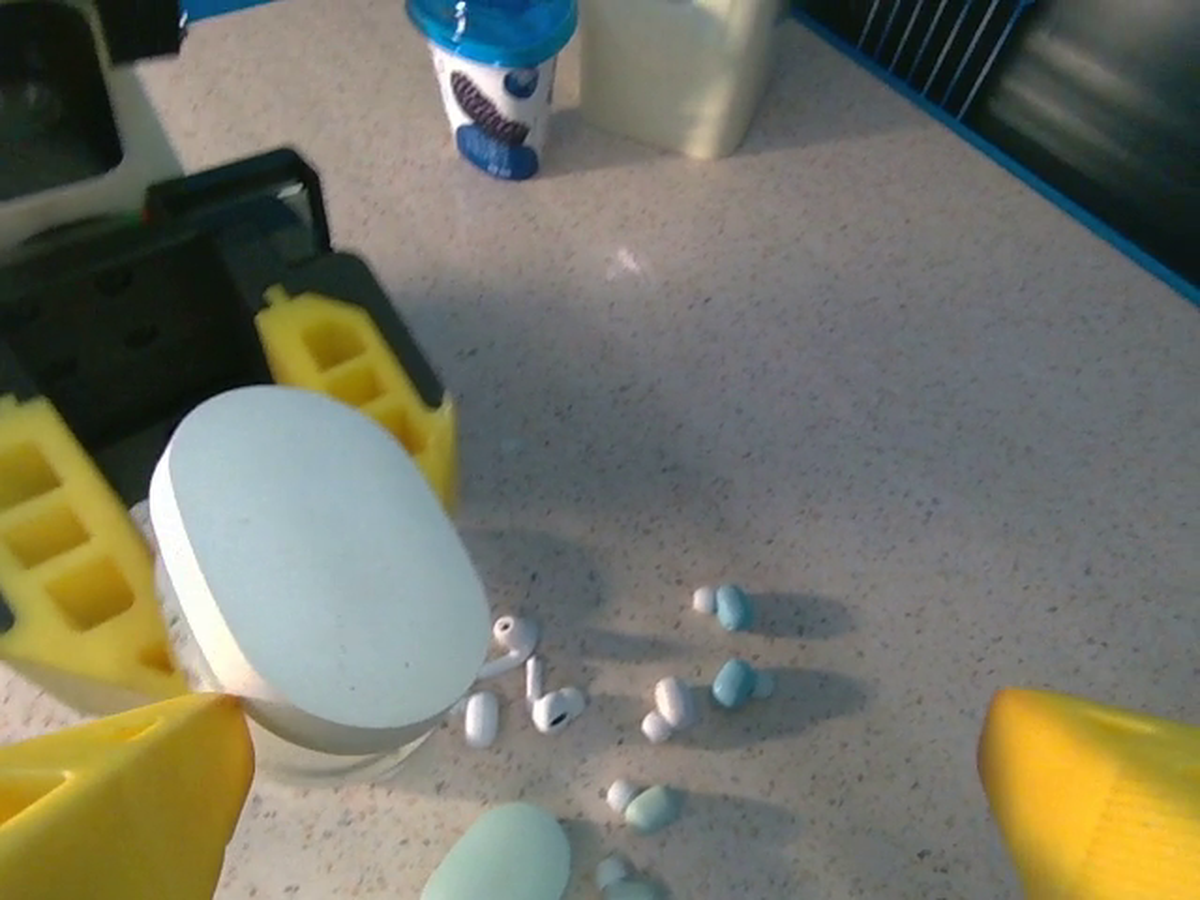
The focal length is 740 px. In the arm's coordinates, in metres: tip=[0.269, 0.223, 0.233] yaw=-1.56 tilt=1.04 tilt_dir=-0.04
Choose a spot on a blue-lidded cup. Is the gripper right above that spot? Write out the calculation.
Blue-lidded cup: pixel (497, 57)
Going straight down, the gripper lands at: (563, 859)
Offset right in the image: about -0.050 m
Offset up in the image: about 0.376 m
Image right, in the arm's axes = (cos(yaw), sin(yaw)) = (cos(-1.56), sin(-1.56)) = (0.011, -1.000)
Image up, in the arm's axes = (-sin(yaw), cos(yaw)) = (1.000, 0.011)
Move = offset right * image right + offset up * image up = -0.050 * (0.011, -1.000) + 0.376 * (1.000, 0.011) = (0.375, 0.054) m
New position = tip + move = (0.269, 0.223) + (0.375, 0.054) = (0.644, 0.277) m
Length of the move = sqrt(0.375^2 + 0.054^2) = 0.379 m
Lined up (within 0.02 m)? 0.379 >= 0.02, so no
